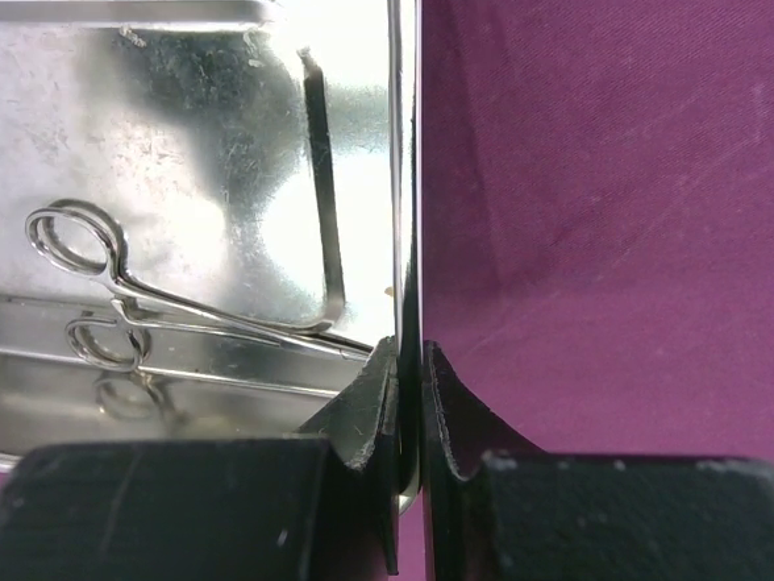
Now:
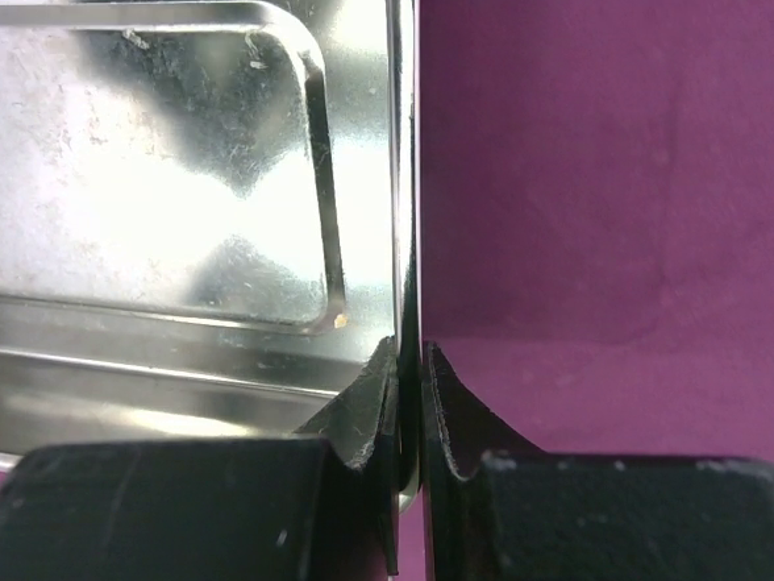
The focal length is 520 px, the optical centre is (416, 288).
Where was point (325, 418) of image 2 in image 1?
on the gripper
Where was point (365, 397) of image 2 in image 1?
on the gripper
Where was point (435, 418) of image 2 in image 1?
on the gripper
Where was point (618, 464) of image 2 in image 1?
on the gripper
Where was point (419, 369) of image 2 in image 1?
on the gripper
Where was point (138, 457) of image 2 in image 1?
on the gripper
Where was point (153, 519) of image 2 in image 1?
on the gripper
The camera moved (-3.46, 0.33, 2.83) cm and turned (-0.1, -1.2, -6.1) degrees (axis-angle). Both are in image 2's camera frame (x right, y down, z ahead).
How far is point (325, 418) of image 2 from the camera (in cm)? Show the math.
Same point in image 1: it moves with the camera, so can't triangulate
Depth by eye: about 8.8 cm
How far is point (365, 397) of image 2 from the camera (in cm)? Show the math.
Same point in image 1: it moves with the camera, so can't triangulate
Depth by eye: about 9.8 cm
